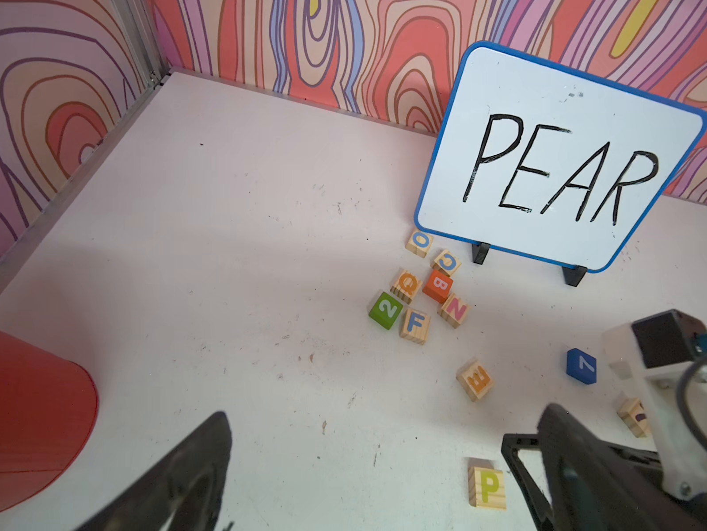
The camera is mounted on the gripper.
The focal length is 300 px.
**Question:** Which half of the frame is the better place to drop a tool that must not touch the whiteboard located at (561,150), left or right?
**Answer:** left

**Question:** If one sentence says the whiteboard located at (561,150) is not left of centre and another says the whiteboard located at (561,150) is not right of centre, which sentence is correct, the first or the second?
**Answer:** the first

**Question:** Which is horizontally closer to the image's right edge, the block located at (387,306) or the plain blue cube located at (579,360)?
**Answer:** the plain blue cube

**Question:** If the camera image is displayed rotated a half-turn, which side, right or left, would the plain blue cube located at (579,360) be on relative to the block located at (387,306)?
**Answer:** left

